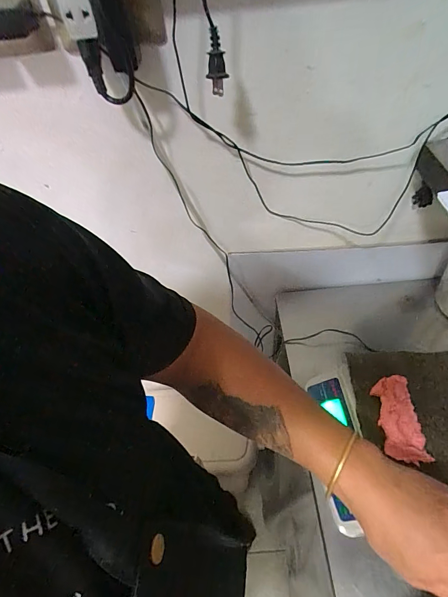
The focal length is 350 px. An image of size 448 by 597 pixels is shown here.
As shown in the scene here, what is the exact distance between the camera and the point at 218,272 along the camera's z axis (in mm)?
645

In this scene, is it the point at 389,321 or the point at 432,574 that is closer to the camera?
the point at 432,574

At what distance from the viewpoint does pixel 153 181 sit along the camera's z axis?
532mm

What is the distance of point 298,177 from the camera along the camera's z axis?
555mm

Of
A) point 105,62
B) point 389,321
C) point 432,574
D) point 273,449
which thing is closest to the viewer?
point 432,574

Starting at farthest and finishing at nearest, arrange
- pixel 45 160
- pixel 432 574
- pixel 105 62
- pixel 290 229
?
pixel 290 229 > pixel 45 160 > pixel 105 62 > pixel 432 574

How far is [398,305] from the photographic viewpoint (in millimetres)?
690

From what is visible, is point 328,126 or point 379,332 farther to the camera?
point 379,332

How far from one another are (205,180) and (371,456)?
0.431 m

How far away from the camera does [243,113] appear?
0.478 m

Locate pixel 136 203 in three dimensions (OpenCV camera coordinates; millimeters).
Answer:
(-142, -155, 567)

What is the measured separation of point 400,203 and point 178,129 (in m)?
0.394

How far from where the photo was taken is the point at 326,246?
64.8 cm

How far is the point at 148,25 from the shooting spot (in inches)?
15.01

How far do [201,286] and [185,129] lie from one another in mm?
289

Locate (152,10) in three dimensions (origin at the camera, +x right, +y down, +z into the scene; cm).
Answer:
(-7.5, -30.1, 36.5)

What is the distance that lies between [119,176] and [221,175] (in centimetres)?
15.7

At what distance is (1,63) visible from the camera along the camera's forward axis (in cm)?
41.4

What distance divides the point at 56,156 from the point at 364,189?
496 mm

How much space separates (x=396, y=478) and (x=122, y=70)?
0.501 m

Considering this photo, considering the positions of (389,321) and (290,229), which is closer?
(290,229)

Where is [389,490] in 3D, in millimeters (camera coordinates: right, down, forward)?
(140, 162, 296)

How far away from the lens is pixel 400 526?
0.279 m
